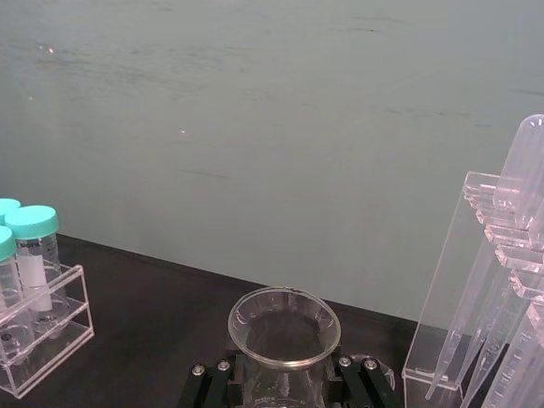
Q1. how far apart the point at 223,216 and the rack near 24,307
[cm] Use a full sentence.
A1. The 3D distance between the point at 223,216 and the rack near 24,307 comes to 58.3 centimetres.

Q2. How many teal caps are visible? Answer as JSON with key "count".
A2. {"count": 3}

Q3. How much farther from the viewer is the point at 256,36 than the point at 520,35? [cm] Use a full sentence.
A3. The point at 256,36 sits deeper in the scene than the point at 520,35, by 10.9 centimetres.

Q4. Which has the larger depth value, the point at 384,250 or the rack near 24,307? Use a full sentence.
A4. For the point at 384,250 versus the rack near 24,307, the deeper object is the point at 384,250.

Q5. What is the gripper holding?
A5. The gripper is holding a clear, open-topped beaker.

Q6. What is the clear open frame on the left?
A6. It is a clear plastic rack holding capped tubes.

